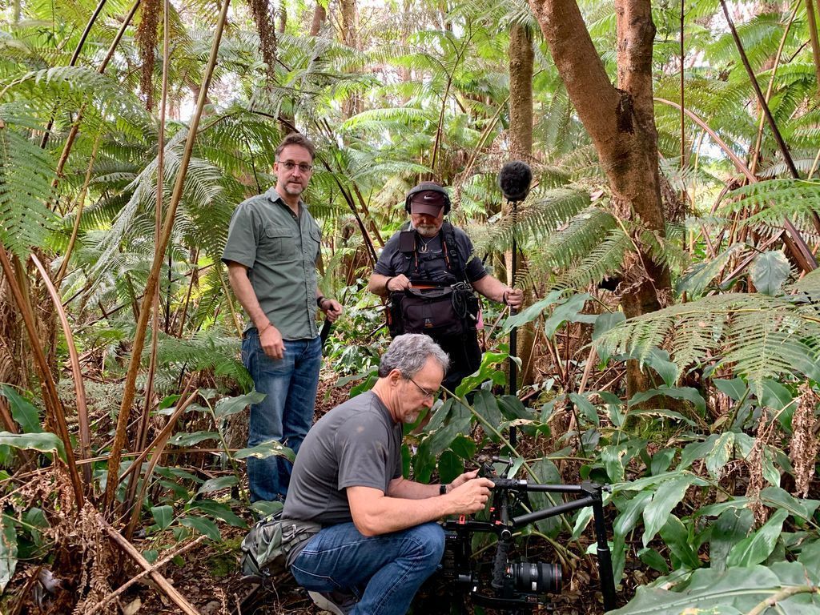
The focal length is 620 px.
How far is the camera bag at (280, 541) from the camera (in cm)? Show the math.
Edge pixels: (294, 519), (244, 579)
True span ≈ 26.6 cm
Span in the image = sqrt((294 - 244)^2 + (579 - 519)^2) = 78 px
Depth = focal length * true span / span in the image = 620 * 26.6 / 78 = 211.4 cm
